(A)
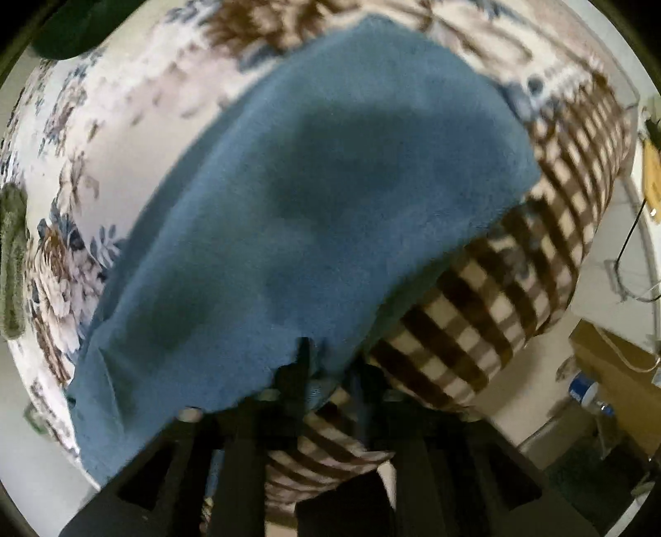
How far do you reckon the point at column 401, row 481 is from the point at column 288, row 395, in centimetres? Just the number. 4.2
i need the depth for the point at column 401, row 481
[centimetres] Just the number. 4.0
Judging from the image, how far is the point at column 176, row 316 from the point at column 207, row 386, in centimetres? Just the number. 3.5
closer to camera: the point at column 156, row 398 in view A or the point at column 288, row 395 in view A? point at column 288, row 395 in view A
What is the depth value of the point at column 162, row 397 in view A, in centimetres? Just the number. 10.5
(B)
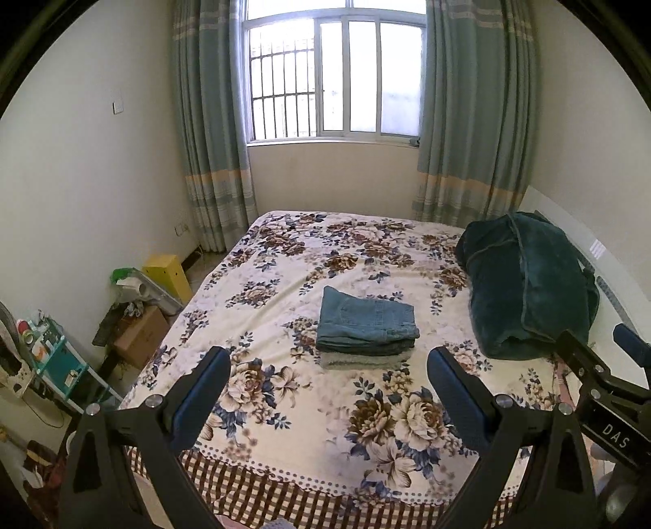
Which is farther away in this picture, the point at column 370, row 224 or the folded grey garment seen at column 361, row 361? point at column 370, row 224
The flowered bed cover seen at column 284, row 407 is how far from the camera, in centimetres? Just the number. 66.9
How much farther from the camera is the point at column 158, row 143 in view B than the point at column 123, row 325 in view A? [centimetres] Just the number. 137.1
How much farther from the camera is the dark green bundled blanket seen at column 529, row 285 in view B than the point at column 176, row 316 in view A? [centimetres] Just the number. 59.1
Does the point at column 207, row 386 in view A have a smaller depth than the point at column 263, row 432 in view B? Yes
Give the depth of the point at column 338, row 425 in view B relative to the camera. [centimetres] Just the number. 63.1
